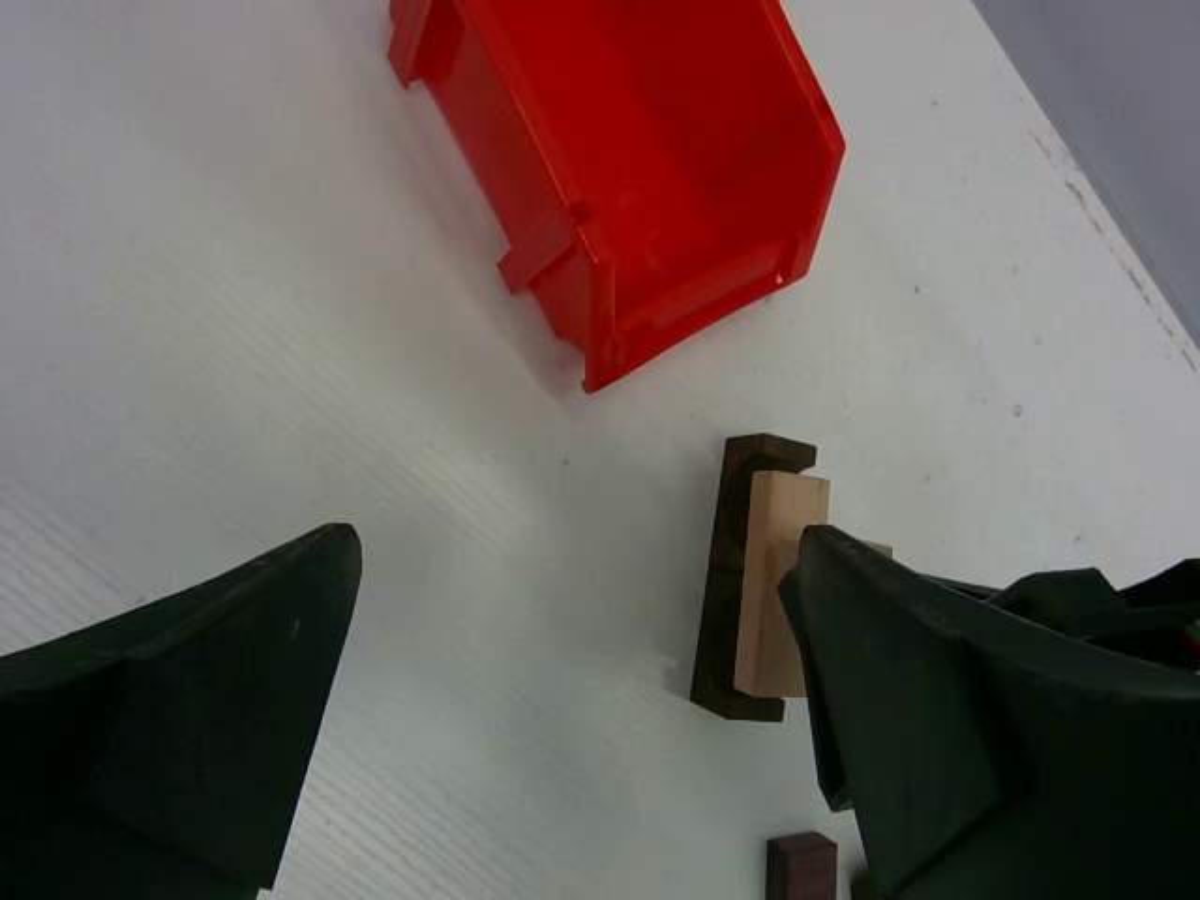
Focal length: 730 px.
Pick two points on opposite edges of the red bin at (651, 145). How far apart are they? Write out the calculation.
Actual size: about 12.9 cm
Edge pixels: (490, 198), (796, 39)
Size in the image = sqrt((796 - 490)^2 + (198 - 39)^2) = 345 px
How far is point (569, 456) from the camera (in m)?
0.30
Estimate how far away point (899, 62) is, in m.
0.40
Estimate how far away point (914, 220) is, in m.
0.40
